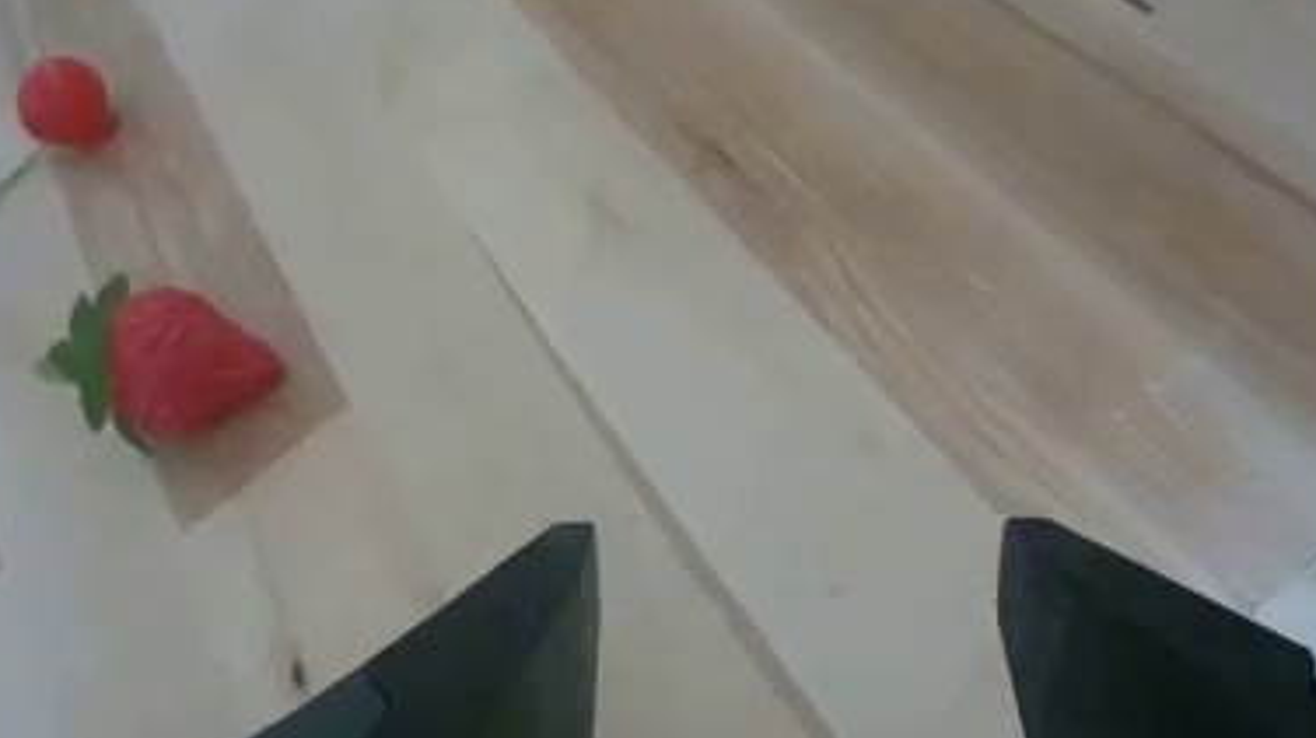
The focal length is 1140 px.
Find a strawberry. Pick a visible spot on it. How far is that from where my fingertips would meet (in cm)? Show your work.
Where the fingertips would meet: pixel (805, 560), depth ~ 10.9 cm
Strawberry: pixel (173, 372), depth ~ 24.3 cm
Forward = object depth - fingertip depth = 24.3 - 10.9 = 13.4 cm
Right of the fingertips ~ -12.3 cm
Down from the fingertips ~ -1.7 cm
Total distance = sqrt(forward**2 + right**2 + down**2) = sqrt(13.4**2 + (-12.3)**2 + (-1.7)**2) = 18.3 cm
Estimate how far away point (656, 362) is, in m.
0.23
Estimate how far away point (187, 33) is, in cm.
34.8
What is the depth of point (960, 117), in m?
0.23
